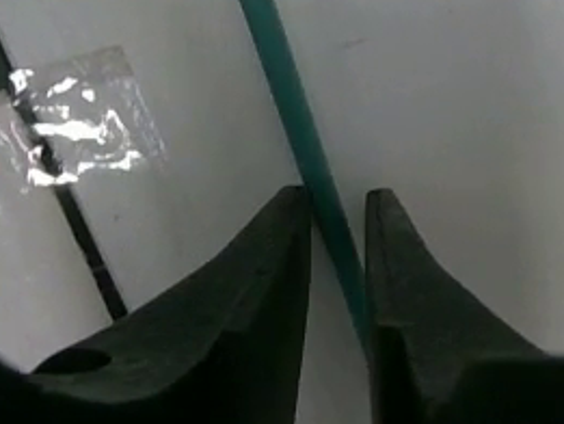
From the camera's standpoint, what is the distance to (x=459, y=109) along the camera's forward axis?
5.64 inches

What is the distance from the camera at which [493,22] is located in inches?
5.44

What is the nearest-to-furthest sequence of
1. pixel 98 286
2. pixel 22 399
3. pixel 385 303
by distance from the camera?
pixel 22 399, pixel 385 303, pixel 98 286

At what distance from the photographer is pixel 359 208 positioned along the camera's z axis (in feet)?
0.496

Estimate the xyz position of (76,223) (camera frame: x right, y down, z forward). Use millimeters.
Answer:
(-37, 2, 161)

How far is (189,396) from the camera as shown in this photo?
0.065 metres

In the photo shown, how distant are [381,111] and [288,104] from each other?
0.054 ft

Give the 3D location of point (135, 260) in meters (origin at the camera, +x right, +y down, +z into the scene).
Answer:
(-0.027, 0.008, 0.161)

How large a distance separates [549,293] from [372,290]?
0.061 meters

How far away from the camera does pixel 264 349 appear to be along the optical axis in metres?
0.099

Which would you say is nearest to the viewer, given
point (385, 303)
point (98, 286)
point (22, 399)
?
point (22, 399)

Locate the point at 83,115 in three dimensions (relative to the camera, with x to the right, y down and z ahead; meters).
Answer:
(-0.035, -0.018, 0.156)

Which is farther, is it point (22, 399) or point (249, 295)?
point (249, 295)

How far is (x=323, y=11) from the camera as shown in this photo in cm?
14.3

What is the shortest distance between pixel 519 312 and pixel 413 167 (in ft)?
0.106

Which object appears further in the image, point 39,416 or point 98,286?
point 98,286

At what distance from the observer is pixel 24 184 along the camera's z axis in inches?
6.27

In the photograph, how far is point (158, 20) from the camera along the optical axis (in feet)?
0.487

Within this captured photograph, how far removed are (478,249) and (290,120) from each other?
1.59 inches

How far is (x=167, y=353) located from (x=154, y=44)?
8.2 cm

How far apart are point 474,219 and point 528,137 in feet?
0.057

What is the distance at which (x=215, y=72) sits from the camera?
149 mm

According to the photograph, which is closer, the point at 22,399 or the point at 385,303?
the point at 22,399
